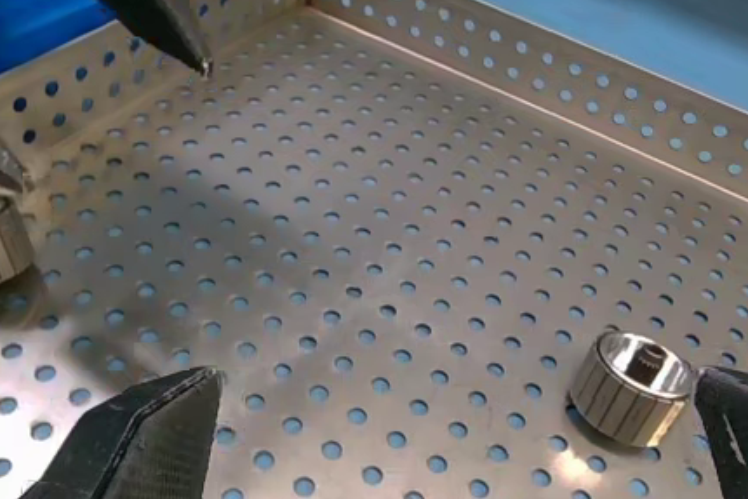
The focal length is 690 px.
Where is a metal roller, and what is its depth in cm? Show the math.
Position in the image: (630, 388)
Endpoints: (582, 362), (677, 414)
Span in the image = sqrt((677 - 582)^2 + (414 - 362)^2) = 108 px
True span ≈ 3.3 cm
Depth = focal length * true span / span in the image = 690 * 3.3 / 108 = 21.1 cm
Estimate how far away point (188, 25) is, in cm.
18.1
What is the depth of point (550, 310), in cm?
26.9
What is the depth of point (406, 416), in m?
0.229
